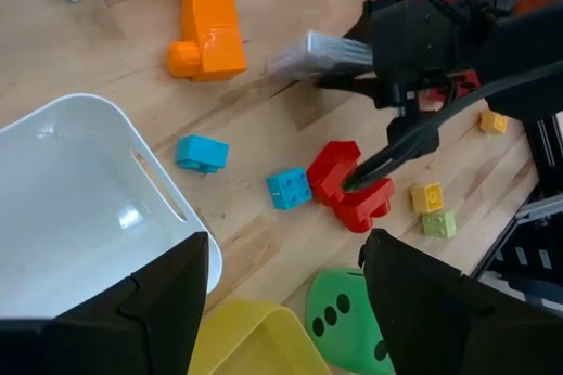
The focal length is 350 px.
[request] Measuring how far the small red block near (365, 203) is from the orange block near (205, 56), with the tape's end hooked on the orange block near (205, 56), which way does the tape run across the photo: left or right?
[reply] right
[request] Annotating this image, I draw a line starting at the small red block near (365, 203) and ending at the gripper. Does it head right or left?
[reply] left
